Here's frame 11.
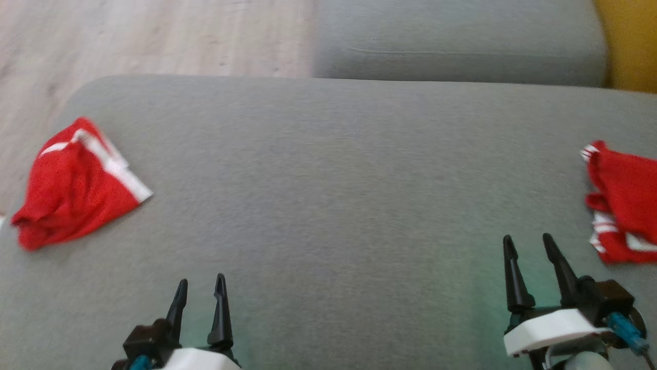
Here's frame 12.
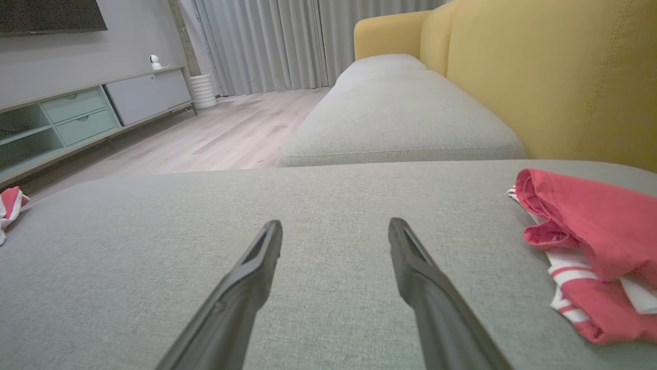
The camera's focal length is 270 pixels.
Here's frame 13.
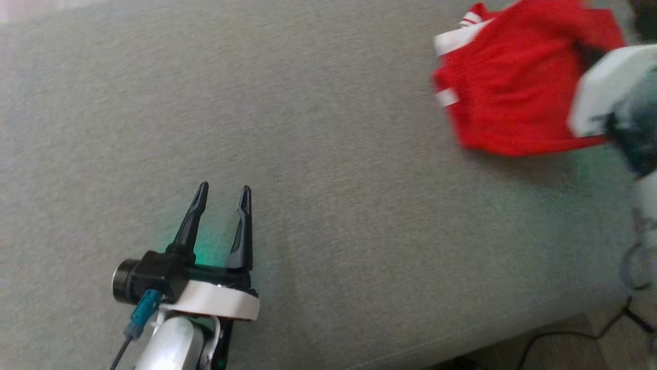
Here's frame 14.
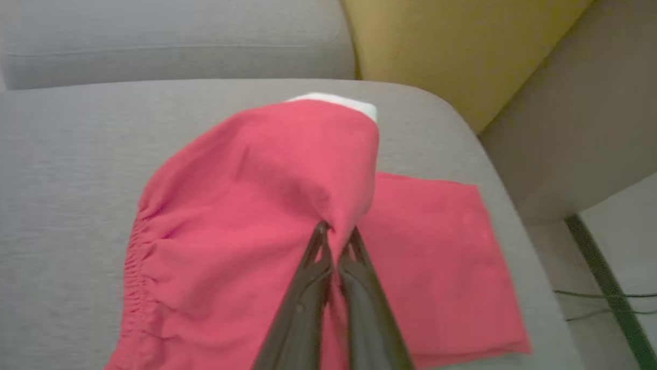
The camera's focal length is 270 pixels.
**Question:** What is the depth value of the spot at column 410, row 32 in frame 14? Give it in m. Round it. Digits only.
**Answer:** 0.4

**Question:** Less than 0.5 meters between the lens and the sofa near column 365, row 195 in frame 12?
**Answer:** yes

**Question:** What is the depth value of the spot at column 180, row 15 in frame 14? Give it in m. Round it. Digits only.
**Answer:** 0.4

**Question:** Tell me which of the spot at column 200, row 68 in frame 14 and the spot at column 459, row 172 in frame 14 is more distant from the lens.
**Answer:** spot at column 200, row 68 in frame 14

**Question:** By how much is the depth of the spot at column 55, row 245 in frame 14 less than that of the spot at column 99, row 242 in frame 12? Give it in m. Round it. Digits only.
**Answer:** 0.1

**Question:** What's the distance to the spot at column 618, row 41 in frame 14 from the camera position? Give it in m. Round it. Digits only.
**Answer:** 0.3

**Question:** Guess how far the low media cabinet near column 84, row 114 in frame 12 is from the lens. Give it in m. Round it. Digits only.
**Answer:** 1.8

